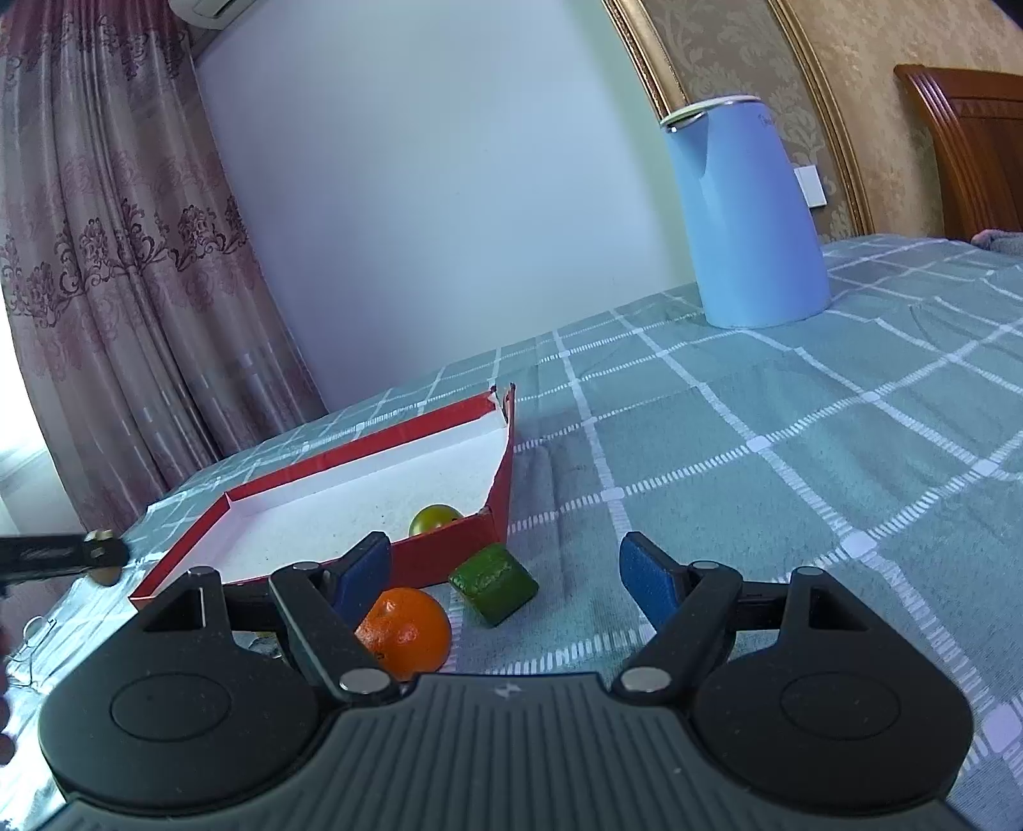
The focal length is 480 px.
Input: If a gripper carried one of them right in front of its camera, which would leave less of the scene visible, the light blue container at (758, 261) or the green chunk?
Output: The light blue container.
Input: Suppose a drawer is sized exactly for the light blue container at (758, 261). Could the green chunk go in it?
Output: Yes.
